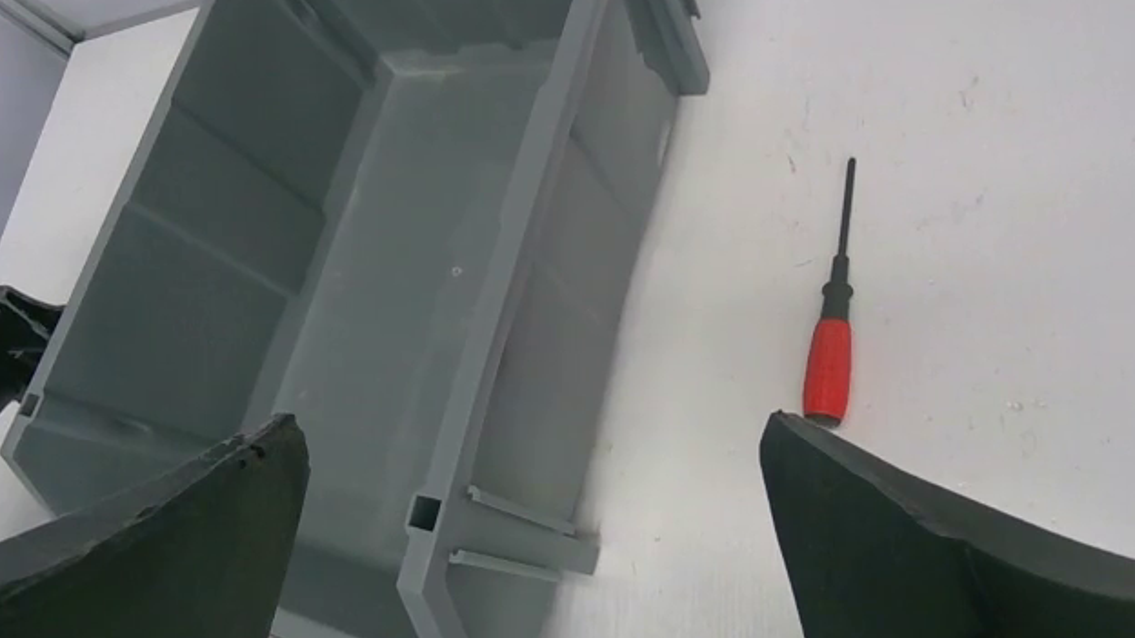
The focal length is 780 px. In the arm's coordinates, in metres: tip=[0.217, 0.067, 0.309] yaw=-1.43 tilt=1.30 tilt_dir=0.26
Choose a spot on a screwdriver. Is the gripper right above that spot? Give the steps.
Screwdriver: at (828, 369)
Spot straight below the gripper: (766, 568)
Gap right in the image ≈ 0.046 m
Gap up in the image ≈ 0.097 m
Image right, in the arm's axes = (cos(yaw), sin(yaw)) = (cos(-1.43), sin(-1.43)) = (0.140, -0.990)
Image up, in the arm's axes = (-sin(yaw), cos(yaw)) = (0.990, 0.140)
Move = gap right × image right + gap up × image up = 0.046 × (0.140, -0.990) + 0.097 × (0.990, 0.140) = (0.102, -0.032) m
Goal = tip + move = (0.217, 0.067) + (0.102, -0.032) = (0.319, 0.035) m
Distance to move = √(0.102² + (-0.032)²) = 0.107 m
Lined up (within 0.02 m)? 0.107 ≥ 0.02, so no
